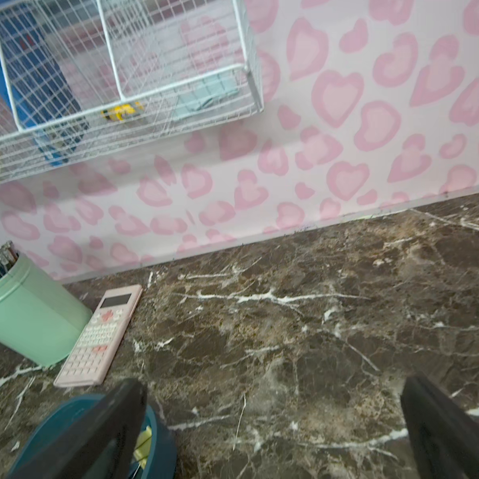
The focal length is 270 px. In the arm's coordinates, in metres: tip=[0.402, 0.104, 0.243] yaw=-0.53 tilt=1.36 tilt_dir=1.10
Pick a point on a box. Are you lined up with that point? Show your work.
Box: at (163, 439)
Going straight down, the gripper lands: below the image
Gap right in the image ≈ -0.168 m
Gap up in the image ≈ 0.052 m
Image right, in the arm's axes = (cos(yaw), sin(yaw)) = (cos(-0.53), sin(-0.53)) = (0.863, -0.506)
Image up, in the arm's axes = (-sin(yaw), cos(yaw)) = (0.506, 0.863)
Move = gap right × image right + gap up × image up = -0.168 × (0.863, -0.506) + 0.052 × (0.506, 0.863) = (-0.119, 0.130) m
Target = tip + move = (0.402, 0.104) + (-0.119, 0.130) = (0.283, 0.234) m
Distance to move = √((-0.119)² + 0.130²) = 0.176 m
Lined up (within 0.02 m)? 0.176 ≥ 0.02, so no
